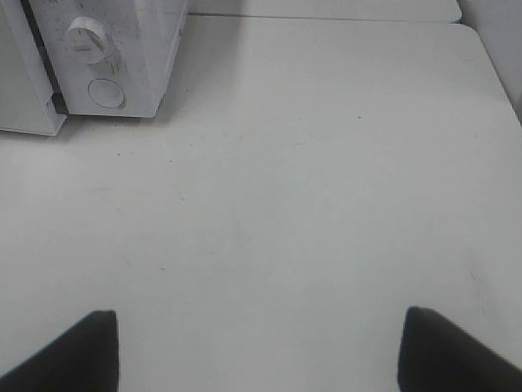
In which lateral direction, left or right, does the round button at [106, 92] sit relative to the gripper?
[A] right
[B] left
B
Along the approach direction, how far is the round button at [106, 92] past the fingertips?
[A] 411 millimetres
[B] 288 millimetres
A
